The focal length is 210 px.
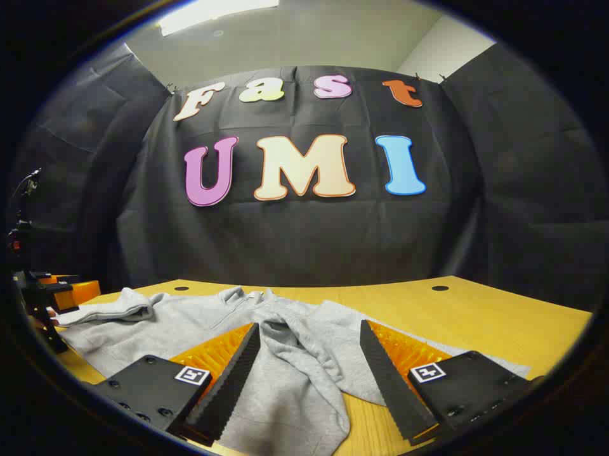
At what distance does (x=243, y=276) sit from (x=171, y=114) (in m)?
0.94

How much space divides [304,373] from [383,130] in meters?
0.93

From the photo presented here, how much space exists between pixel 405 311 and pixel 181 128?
1.19 metres

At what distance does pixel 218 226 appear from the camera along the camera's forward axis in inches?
29.81

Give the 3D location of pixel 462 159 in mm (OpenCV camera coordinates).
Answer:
(718, -368, 672)

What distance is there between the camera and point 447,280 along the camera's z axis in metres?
0.56

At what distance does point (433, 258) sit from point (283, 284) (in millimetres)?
579

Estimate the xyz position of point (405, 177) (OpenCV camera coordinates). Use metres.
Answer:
(0.387, -0.223, 0.694)

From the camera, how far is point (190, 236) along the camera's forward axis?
77.0cm

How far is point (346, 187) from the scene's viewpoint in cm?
70.9

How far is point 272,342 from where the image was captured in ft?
0.79

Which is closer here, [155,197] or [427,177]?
[427,177]

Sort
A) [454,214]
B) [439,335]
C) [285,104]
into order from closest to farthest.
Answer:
[439,335]
[454,214]
[285,104]

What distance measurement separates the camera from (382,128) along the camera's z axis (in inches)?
28.72

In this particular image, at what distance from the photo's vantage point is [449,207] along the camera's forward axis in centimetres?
66.2

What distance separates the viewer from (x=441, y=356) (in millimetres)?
67

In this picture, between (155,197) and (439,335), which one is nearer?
(439,335)
